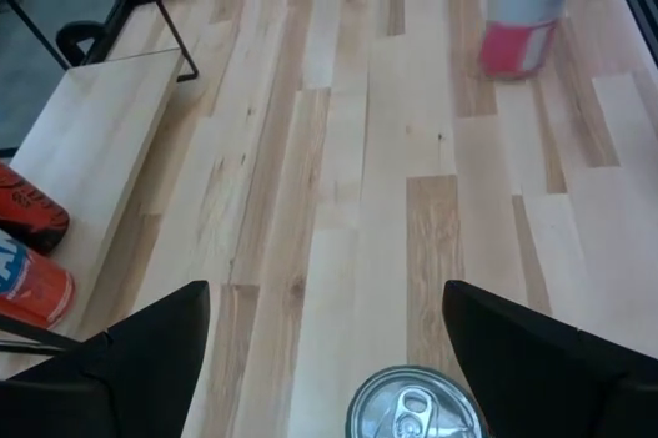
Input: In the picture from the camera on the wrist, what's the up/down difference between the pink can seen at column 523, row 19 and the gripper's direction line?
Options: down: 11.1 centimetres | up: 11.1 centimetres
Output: up: 11.1 centimetres
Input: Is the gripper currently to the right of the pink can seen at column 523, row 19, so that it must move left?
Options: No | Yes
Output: No
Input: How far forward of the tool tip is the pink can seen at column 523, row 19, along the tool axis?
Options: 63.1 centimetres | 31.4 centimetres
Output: 31.4 centimetres
